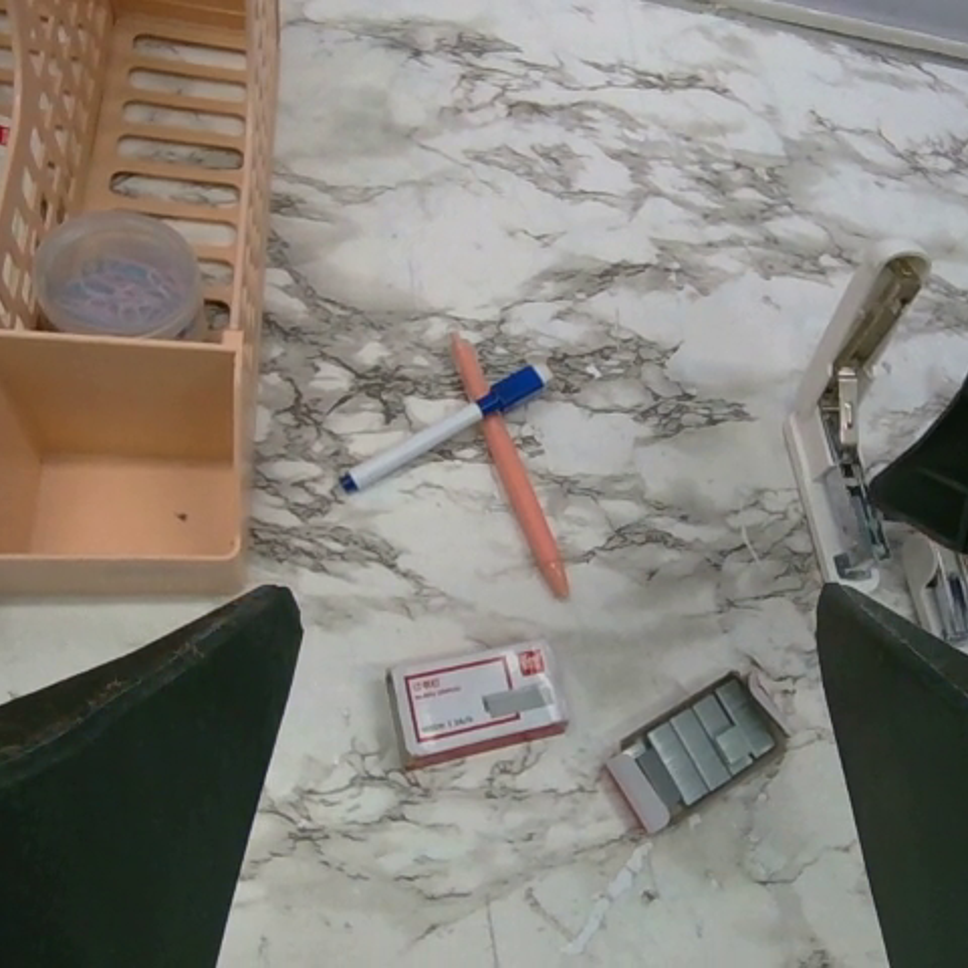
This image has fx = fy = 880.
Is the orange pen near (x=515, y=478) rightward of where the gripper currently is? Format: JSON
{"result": false}
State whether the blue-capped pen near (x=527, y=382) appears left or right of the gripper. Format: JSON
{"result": "left"}
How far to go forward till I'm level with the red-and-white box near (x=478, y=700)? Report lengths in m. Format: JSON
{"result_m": 0.082}
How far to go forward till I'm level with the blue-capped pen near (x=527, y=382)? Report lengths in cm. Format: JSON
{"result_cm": 22.4}
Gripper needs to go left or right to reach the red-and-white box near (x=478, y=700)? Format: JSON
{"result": "left"}
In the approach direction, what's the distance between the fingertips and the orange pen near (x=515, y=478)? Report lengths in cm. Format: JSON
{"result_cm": 18.5}
